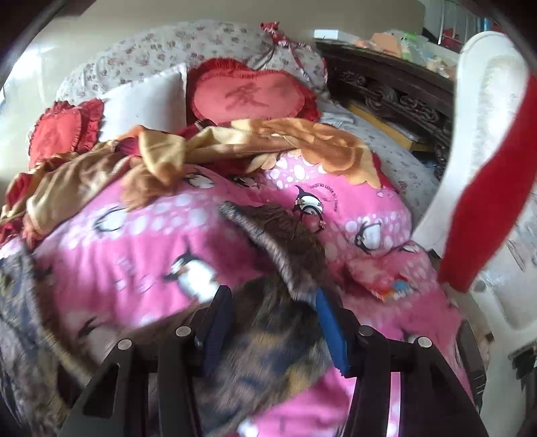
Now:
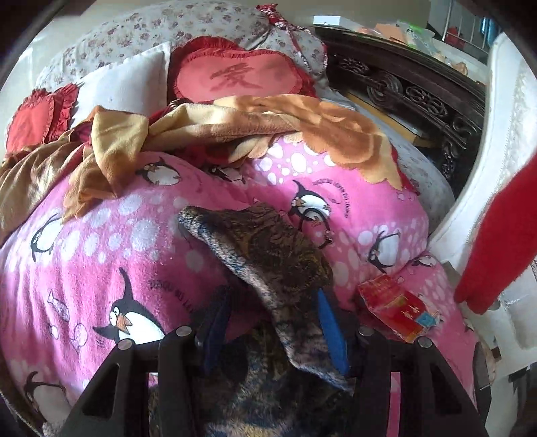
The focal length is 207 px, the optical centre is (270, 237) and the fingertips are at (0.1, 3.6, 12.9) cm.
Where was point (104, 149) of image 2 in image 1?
[155, 161]
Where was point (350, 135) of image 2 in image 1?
[336, 149]
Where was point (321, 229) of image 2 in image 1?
[316, 220]
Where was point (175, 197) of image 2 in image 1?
[214, 196]
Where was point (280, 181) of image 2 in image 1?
[285, 186]
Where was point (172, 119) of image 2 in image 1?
[201, 139]
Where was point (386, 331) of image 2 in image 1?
[371, 300]
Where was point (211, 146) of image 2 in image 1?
[232, 160]
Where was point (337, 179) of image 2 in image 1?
[328, 183]
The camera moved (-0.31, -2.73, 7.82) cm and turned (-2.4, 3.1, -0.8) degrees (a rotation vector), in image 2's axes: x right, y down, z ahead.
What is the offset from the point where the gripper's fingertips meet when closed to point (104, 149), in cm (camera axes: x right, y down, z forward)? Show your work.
In image 1: (155, 161)
Lens distortion: too large to triangulate
Estimated depth ~ 13.7 cm
Right of the camera ~ -15.9 cm
Down from the camera ~ -8.4 cm
From the fingertips = (right, down, depth) - fingertips = (-15.9, -8.4, 13.7) - (0.1, 3.6, 12.9) = (-16.0, -12.0, 0.8) cm
Would closing now pinch that exact spot? no
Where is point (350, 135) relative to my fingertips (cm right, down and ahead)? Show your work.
In image 1: (336, 149)
Lens distortion: too large to triangulate
Estimated depth ~ 19.8 cm
Right of the camera ~ 8.9 cm
Down from the camera ~ -11.4 cm
From the fingertips = (right, down, depth) - fingertips = (8.9, -11.4, 19.8) - (0.1, 3.6, 12.9) = (8.8, -15.0, 6.9) cm
Would closing now pinch that exact spot? no
